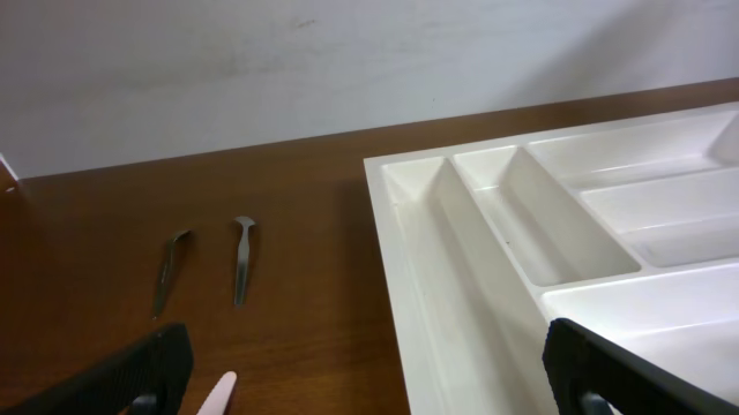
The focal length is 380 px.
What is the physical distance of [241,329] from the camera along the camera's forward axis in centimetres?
30.6

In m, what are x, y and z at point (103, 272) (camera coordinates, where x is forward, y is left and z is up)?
(0.382, 0.276, -0.066)

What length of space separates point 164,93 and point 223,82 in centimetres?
8.8

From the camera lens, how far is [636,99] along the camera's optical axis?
0.590 metres

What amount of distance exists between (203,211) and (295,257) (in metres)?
0.162

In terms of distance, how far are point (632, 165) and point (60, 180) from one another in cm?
80.3

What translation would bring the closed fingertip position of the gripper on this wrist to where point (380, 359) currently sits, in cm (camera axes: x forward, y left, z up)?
(17.5, -0.8, -7.5)

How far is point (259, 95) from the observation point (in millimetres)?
558

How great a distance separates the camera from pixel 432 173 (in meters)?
0.404

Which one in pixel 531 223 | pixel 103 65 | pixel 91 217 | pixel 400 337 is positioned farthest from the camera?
pixel 103 65

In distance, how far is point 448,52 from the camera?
21.85 inches

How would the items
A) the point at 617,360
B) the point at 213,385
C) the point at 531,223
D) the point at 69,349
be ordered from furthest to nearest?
the point at 531,223, the point at 69,349, the point at 213,385, the point at 617,360

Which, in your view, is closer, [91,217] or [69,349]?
[69,349]

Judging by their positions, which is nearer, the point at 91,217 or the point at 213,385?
the point at 213,385

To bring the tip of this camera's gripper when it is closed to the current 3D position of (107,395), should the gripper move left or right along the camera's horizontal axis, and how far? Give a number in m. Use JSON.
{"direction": "left", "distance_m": 0.046}

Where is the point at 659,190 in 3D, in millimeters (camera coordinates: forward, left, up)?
(341, -265, 16)

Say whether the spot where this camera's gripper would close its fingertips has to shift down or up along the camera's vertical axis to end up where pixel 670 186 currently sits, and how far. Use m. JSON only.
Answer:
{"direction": "up", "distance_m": 0.054}

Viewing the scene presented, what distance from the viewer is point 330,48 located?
53.5cm

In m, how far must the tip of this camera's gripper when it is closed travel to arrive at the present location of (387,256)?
0.190

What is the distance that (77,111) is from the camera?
0.542 m

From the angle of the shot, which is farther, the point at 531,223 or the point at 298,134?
the point at 298,134

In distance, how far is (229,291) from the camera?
0.343m

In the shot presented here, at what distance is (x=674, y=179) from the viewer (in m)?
0.338

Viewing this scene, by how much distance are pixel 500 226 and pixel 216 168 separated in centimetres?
40.4

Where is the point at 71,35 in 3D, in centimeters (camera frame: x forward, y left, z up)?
(48.9, 39.6, 22.9)

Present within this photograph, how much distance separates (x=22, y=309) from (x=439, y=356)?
1.271ft

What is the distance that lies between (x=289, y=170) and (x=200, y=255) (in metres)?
0.180
